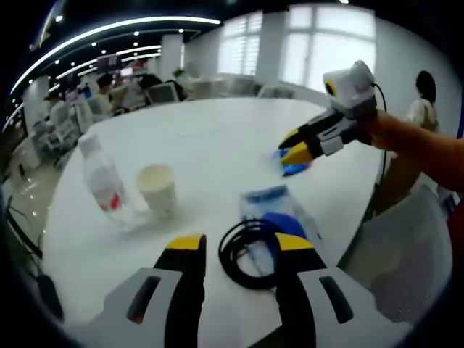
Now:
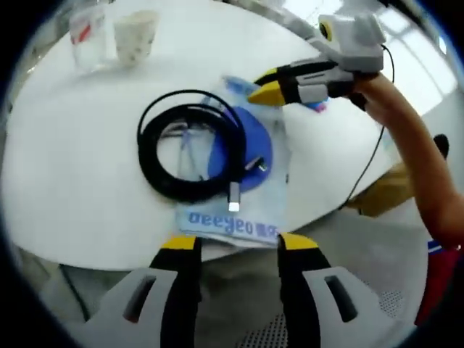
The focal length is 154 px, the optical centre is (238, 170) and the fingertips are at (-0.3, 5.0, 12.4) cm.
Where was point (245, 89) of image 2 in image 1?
[262, 196]
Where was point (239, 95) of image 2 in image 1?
[260, 203]
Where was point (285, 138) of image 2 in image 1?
[305, 213]
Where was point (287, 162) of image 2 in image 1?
[314, 226]
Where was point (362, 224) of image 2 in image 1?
[382, 222]
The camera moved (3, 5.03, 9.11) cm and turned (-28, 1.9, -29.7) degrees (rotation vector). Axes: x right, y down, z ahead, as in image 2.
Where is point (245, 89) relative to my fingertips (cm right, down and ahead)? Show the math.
Match in image 1: (262, 196)
Lens distortion: too large to triangulate
Depth by eye ≈ 19.6 cm
Right of the camera ≈ 1.0 cm
Down from the camera ≈ -11.4 cm
From the fingertips = (right, down, depth) − fingertips = (1.0, -11.4, 19.6) − (-0.3, 5.0, 12.4) = (1.3, -16.4, 7.2) cm
If I closed now, would that point be between the fingertips? no
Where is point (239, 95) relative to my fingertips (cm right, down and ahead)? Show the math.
Match in image 1: (260, 203)
Lens distortion: too large to triangulate
Depth by eye ≈ 19.7 cm
Right of the camera ≈ 0.2 cm
Down from the camera ≈ -10.5 cm
From the fingertips = (right, down, depth) − fingertips = (0.2, -10.5, 19.7) − (-0.3, 5.0, 12.4) = (0.5, -15.5, 7.3) cm
If I closed now, would that point be between the fingertips? no
